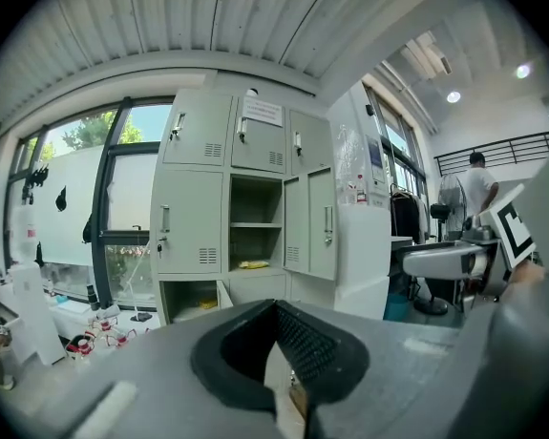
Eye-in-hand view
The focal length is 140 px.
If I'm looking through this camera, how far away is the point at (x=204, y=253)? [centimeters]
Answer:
Its depth is about 52.5 cm.
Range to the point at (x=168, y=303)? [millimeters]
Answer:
I'd say 482 mm.
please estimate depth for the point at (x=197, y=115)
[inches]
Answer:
Maybe 21.5 in.
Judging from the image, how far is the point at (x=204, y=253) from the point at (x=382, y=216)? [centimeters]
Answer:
About 107.6 cm apart.
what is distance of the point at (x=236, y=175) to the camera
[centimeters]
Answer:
Maybe 60.1 cm.
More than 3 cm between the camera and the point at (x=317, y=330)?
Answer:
yes
